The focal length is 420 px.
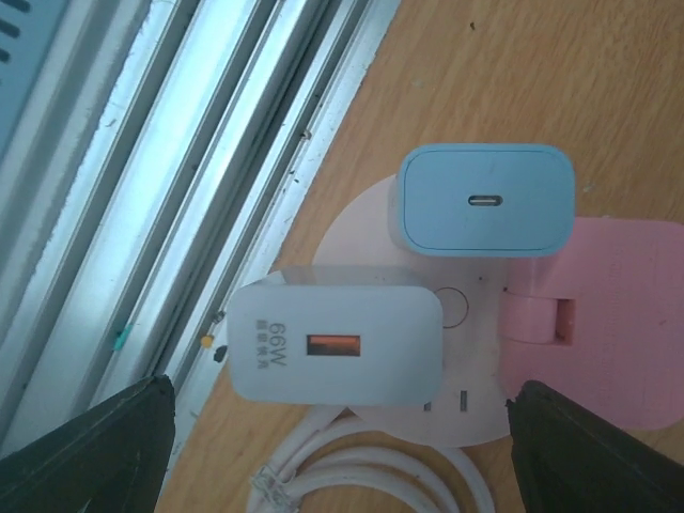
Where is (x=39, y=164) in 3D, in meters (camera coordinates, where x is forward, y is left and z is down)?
(0.176, 0.127, -0.038)

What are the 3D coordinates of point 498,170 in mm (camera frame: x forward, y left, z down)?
(100, -38, -20)

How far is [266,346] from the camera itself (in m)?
0.098

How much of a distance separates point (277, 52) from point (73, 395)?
0.565 ft

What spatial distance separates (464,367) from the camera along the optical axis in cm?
14.6

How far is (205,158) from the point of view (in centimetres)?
17.5

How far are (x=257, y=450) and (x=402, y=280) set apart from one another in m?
0.119

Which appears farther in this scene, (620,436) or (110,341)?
(110,341)

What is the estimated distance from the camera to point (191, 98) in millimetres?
173

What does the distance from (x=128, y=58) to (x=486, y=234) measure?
161 mm

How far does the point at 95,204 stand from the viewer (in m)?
0.178

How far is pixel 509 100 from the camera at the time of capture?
167 mm

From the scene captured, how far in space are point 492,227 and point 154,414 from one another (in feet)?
0.274

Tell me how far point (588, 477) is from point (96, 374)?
0.616 ft

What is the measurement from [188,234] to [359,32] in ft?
0.357

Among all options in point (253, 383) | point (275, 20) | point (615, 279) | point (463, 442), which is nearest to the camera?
point (253, 383)

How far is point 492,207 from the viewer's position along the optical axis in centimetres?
10.0

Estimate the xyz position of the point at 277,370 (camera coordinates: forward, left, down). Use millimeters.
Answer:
(98, 14, 27)

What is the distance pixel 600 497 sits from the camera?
0.064m

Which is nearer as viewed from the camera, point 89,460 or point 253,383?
point 89,460

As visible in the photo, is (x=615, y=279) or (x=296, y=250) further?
(x=296, y=250)

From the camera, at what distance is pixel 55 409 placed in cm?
18.5

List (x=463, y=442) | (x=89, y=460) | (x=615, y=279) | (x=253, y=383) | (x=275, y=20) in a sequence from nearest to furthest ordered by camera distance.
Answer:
(x=89, y=460) → (x=253, y=383) → (x=615, y=279) → (x=463, y=442) → (x=275, y=20)
